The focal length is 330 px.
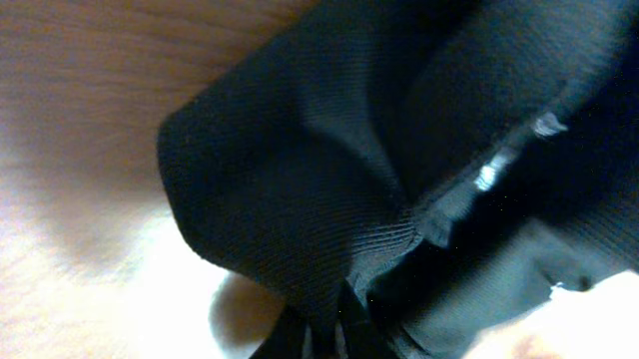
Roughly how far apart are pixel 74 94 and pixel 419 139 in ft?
0.319

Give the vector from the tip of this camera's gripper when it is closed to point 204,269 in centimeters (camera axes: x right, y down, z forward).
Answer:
(-4.0, -0.2, 1.8)

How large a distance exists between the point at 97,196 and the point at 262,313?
7.5 cm

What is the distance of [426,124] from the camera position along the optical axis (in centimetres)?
10.5

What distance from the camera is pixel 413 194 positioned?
108 millimetres

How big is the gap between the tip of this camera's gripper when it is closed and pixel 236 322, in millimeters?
52

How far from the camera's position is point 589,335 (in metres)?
0.298

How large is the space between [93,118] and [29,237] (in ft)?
0.126

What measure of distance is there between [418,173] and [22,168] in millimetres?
111

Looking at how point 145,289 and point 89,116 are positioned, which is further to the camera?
point 145,289

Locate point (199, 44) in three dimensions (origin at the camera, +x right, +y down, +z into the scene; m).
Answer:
(-0.033, -0.036, 0.086)

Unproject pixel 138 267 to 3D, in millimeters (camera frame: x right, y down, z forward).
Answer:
(-59, 28, 104)

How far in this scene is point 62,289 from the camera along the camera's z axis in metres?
0.097

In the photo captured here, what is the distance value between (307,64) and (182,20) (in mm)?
34

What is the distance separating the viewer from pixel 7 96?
75mm

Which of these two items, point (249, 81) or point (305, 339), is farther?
point (249, 81)

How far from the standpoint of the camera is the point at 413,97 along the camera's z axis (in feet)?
0.340

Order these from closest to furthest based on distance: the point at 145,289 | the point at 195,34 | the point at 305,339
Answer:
the point at 305,339
the point at 195,34
the point at 145,289

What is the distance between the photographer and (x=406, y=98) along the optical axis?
104 millimetres

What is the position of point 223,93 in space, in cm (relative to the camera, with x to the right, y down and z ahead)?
(-2.7, -2.4, 8.9)

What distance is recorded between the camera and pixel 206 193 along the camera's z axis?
0.301 feet

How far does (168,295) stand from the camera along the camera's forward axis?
4.40 inches

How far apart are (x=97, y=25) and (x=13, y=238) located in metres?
0.061

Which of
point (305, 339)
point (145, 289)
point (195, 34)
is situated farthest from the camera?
point (145, 289)

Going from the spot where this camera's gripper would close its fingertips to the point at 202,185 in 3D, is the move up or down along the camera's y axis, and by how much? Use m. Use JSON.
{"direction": "up", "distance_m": 0.032}

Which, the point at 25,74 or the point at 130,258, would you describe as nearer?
the point at 25,74

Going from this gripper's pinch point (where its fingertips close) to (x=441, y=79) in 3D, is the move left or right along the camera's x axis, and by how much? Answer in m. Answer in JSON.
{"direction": "right", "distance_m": 0.039}
